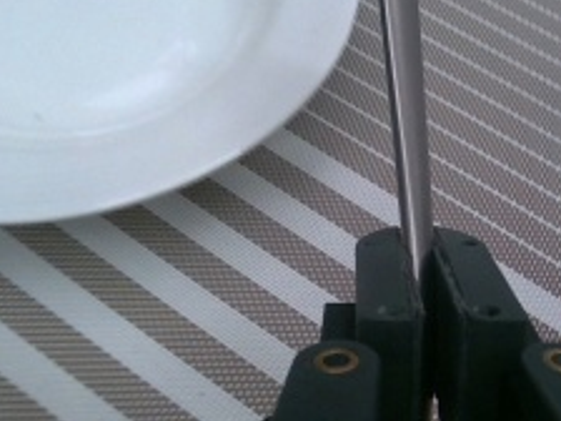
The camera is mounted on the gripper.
I need to know if point (x=126, y=304) is closer than 8 centimetres to the camera. Write 1 for yes and 0 for no. 0
Estimate depth: point (x=316, y=96). Use cm. about 22.3 centimetres
Point (x=61, y=36) closer than 12 centimetres to the lens? Write 1 for yes and 0 for no. 0
Tell me the distance from the camera to point (x=411, y=337). Use cm. about 7.4 centimetres
What's the range from the camera to point (x=519, y=8)? Use cm. about 24.3 centimetres
Quick one: depth of point (x=164, y=347)? Use cm. about 18.0 centimetres
the depth at point (x=96, y=384)? Use cm. about 17.6 centimetres
